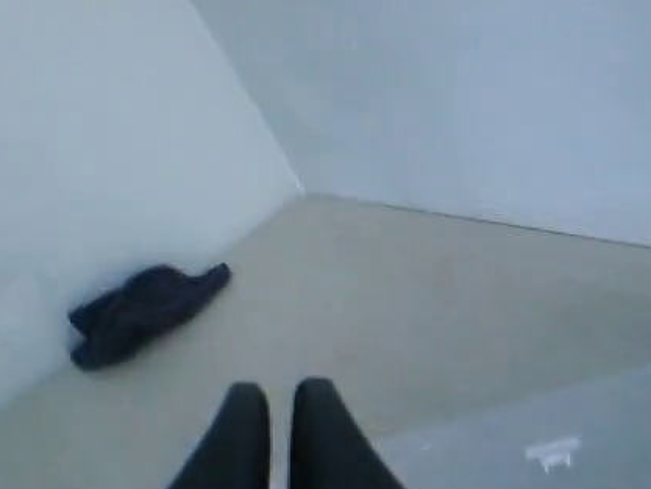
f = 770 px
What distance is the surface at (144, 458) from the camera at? It's about 66.3 centimetres away.
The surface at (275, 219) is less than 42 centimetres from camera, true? nope
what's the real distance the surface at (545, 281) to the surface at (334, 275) Approximately 24.7 centimetres.
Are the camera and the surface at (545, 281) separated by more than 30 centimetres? yep
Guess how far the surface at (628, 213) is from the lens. The depth is 58.2 centimetres.
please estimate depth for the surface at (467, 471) The depth is 43.4 centimetres.
